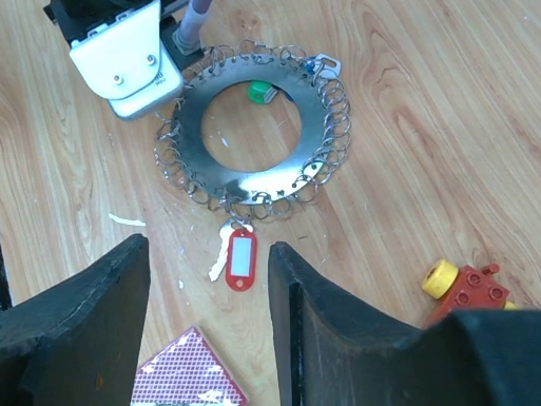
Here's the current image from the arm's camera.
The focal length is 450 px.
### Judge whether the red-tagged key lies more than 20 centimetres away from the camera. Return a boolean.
true

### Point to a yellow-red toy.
x=463, y=283

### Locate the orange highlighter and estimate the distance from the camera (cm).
not found

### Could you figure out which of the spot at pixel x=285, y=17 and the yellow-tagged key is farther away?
not visible

